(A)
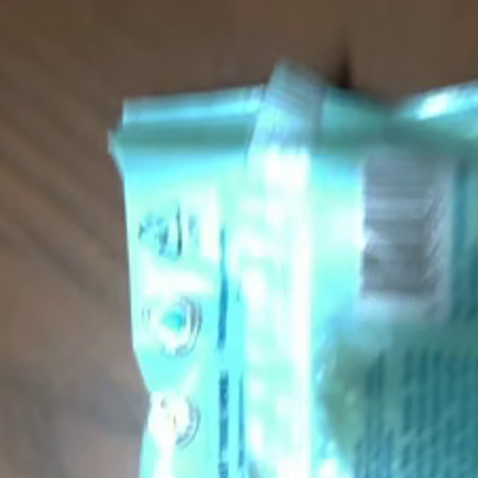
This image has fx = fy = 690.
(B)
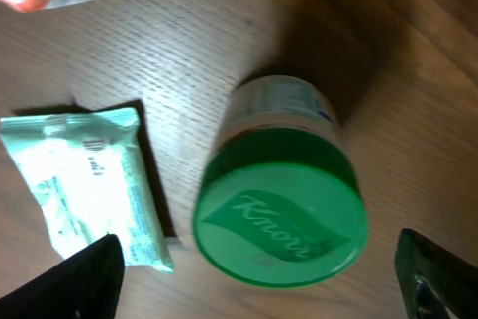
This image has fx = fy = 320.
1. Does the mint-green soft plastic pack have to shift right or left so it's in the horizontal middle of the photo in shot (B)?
right
